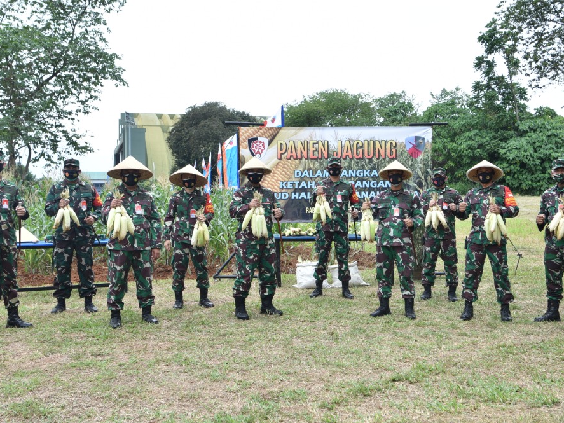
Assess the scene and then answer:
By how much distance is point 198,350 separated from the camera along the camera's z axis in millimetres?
6493

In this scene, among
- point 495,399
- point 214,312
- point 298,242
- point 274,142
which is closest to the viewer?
point 495,399

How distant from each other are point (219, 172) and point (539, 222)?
453 inches

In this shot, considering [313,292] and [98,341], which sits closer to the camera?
[98,341]

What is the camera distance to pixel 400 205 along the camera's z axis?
7946 mm

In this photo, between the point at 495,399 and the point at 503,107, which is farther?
the point at 503,107

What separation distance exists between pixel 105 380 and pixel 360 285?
6.24m

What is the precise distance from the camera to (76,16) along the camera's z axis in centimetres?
3365

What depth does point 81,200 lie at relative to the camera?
883cm

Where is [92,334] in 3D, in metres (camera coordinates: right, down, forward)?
(-2.46, 1.61, 7.29)

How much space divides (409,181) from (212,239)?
4.74 meters

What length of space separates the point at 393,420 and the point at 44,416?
2863 millimetres

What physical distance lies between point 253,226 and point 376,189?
201 inches

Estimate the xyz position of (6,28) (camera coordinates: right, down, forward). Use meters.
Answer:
(-14.86, -9.90, 30.71)

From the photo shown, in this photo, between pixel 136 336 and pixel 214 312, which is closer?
pixel 136 336

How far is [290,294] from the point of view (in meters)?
10.1

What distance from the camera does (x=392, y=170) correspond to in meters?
8.08

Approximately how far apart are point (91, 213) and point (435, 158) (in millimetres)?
34992

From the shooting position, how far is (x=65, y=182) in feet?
29.2

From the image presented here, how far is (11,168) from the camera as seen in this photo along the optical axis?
2707 cm

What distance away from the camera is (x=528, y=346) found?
6129 millimetres

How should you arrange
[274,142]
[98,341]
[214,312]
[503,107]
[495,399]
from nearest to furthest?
[495,399], [98,341], [214,312], [274,142], [503,107]

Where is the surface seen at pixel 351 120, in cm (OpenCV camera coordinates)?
(767, -1001, 6072)
